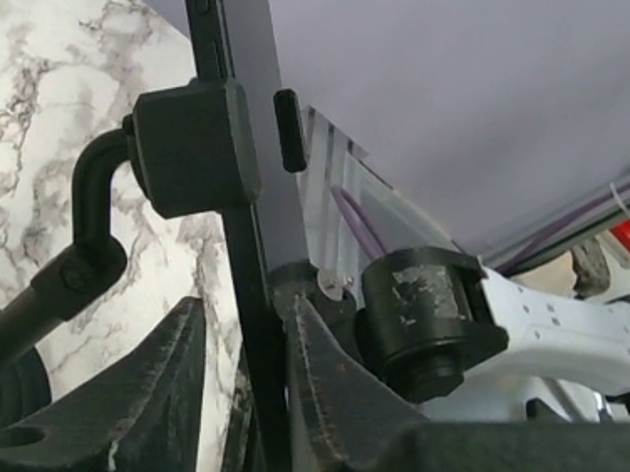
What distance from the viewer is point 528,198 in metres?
0.76

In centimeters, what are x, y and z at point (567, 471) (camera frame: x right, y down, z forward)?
(1.2, 1.2, 3.3)

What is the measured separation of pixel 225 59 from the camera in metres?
0.13

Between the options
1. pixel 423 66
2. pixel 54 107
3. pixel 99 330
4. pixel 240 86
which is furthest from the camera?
pixel 423 66

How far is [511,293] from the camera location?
445mm

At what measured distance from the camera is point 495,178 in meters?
0.74

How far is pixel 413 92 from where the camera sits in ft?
2.19

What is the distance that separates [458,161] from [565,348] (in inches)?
12.35

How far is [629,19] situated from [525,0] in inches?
3.75

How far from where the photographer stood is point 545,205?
0.76 metres

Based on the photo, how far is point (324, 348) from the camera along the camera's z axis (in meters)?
0.11

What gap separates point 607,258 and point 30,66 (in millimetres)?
1622

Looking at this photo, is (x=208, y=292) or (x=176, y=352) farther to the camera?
(x=208, y=292)

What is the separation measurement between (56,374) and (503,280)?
0.29 metres

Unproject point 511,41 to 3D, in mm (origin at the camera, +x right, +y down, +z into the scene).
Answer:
(183, -182, 620)

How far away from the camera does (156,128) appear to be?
131mm

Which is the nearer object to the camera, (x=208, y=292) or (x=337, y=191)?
(x=208, y=292)

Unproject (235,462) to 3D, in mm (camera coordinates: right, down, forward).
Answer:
(-49, 139, 400)

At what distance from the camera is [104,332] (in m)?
0.38

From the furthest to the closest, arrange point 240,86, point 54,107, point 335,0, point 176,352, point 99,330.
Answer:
point 335,0 > point 54,107 > point 99,330 > point 240,86 > point 176,352

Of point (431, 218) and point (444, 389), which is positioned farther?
point (431, 218)

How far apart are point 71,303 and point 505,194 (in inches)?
24.60

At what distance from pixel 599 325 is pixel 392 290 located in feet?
0.61
